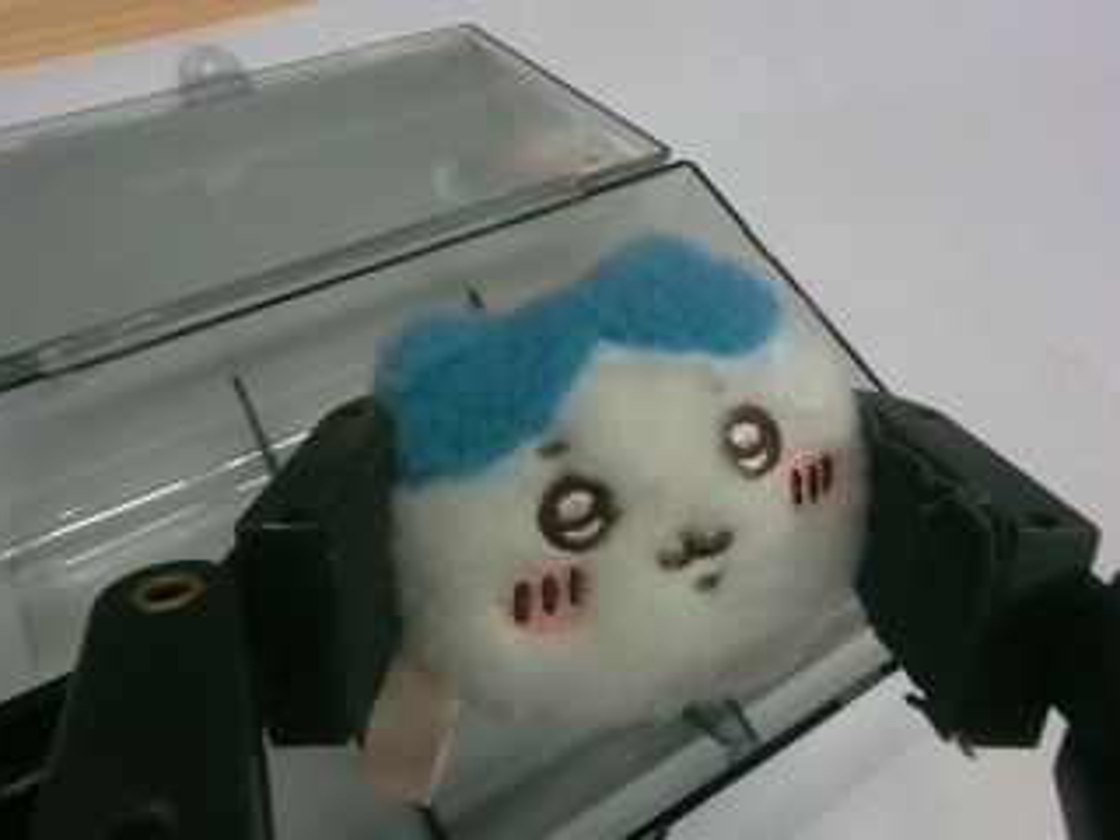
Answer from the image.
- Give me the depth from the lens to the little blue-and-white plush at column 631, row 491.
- Somewhere near 7.4 centimeters.
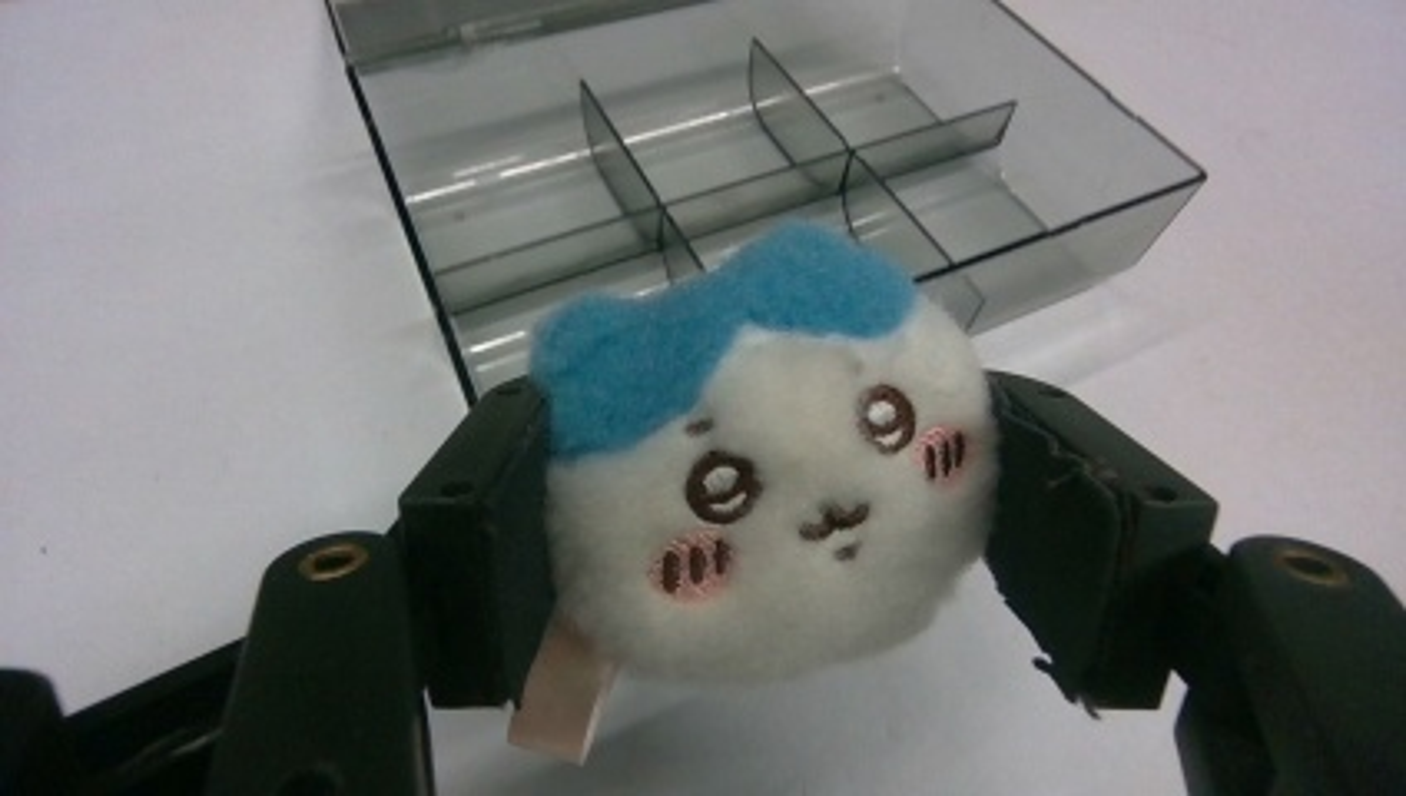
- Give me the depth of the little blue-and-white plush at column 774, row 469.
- Somewhere near 7.4 centimeters.
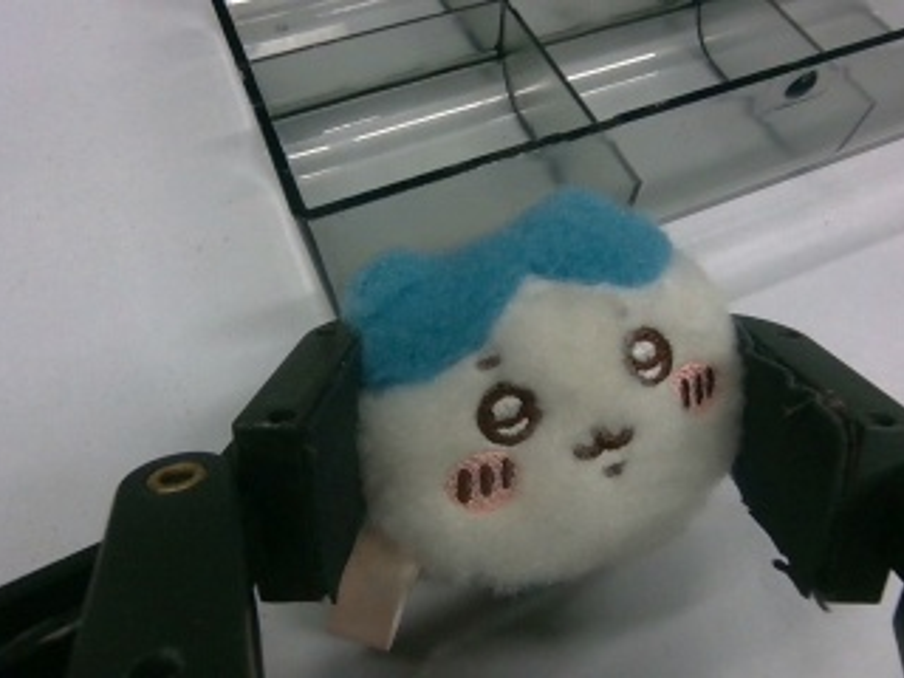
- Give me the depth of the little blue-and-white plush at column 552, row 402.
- Somewhere near 7.4 centimeters.
